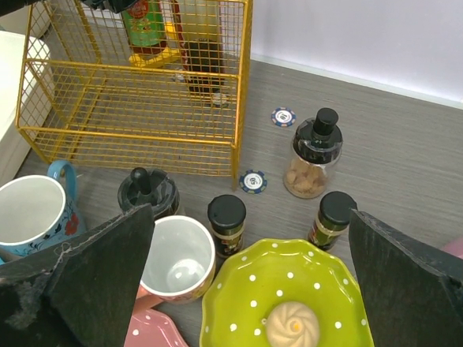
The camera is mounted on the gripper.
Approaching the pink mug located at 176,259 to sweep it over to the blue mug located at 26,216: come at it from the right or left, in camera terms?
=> right
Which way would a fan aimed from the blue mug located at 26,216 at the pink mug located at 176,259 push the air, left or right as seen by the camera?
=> right
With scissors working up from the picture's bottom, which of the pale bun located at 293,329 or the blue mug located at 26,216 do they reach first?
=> the pale bun
